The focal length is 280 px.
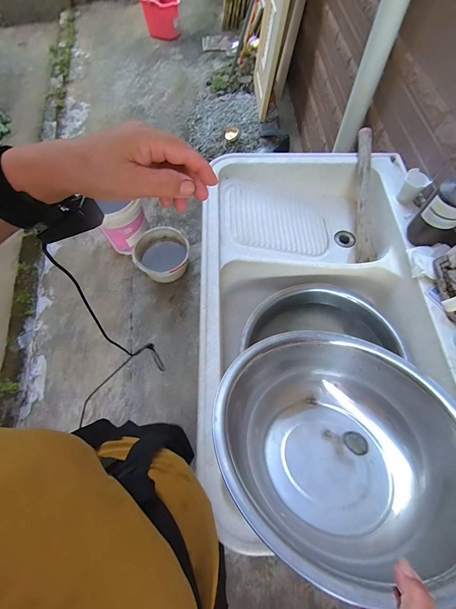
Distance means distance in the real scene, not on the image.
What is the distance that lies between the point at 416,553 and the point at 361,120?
1.279m

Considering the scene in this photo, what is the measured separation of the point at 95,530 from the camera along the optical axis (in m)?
0.210

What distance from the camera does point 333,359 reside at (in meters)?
0.508

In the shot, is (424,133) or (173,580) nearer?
(173,580)

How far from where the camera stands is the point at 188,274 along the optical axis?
5.021 feet

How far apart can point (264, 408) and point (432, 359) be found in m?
0.427

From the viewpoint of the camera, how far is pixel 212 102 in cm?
240.9

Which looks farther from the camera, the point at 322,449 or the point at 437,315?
the point at 437,315

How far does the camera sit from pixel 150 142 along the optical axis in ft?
0.748

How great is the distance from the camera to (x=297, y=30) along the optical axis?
6.349 ft

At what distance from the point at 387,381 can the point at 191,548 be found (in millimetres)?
373

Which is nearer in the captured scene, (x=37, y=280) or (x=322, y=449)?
(x=322, y=449)

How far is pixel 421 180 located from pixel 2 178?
2.906 ft

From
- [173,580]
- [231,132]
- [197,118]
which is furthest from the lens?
[197,118]

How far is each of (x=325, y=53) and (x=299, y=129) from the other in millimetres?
595

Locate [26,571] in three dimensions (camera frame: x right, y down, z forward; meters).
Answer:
(-0.119, 0.158, 0.166)

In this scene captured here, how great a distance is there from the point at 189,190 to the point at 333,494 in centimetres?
44.1

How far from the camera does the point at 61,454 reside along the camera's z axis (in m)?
0.234

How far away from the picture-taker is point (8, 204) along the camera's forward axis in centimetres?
24.0

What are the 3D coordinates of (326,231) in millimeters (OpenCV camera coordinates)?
(312, -230, 886)

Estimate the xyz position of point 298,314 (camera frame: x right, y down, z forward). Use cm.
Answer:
(20.8, 2.9, 82.7)

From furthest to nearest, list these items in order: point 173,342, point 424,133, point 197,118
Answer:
point 197,118, point 173,342, point 424,133

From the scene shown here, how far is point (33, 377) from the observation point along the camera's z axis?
1.440 meters
